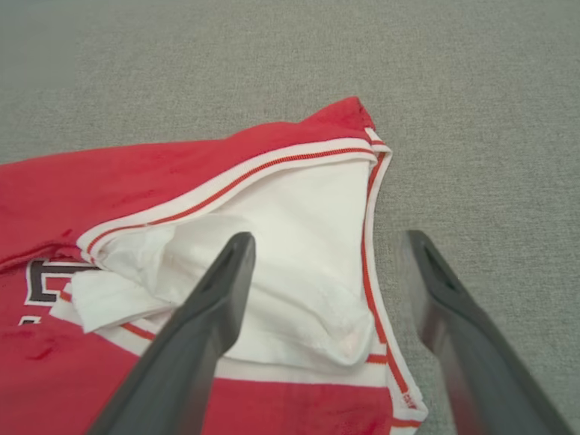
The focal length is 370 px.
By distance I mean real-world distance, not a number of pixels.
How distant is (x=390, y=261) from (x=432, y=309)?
0.110 metres

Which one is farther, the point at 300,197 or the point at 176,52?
the point at 176,52

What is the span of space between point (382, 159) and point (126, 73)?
215 millimetres

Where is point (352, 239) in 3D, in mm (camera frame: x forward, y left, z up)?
(173, -30, -10)

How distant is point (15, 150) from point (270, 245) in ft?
0.694

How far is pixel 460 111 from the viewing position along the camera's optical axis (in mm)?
232

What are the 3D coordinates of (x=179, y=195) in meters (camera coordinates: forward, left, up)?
(0.199, 0.058, 0.012)

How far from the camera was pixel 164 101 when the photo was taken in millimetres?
270

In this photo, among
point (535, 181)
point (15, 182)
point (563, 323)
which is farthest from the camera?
point (15, 182)

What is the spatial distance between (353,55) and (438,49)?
2.54 inches

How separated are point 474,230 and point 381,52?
158 mm

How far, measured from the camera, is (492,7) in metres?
0.296

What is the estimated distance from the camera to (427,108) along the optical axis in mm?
236

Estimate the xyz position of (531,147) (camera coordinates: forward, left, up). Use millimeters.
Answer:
(212, -146, 42)

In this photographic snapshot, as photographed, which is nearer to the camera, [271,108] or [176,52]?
[271,108]

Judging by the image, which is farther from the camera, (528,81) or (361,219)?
(528,81)

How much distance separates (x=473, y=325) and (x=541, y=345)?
125 millimetres

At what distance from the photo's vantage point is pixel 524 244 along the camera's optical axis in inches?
7.22

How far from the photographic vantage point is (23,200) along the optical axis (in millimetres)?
224

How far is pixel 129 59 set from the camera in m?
0.305

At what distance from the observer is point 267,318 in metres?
0.158

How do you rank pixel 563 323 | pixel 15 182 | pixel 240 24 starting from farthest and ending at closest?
pixel 240 24
pixel 15 182
pixel 563 323

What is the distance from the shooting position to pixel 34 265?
0.207 metres
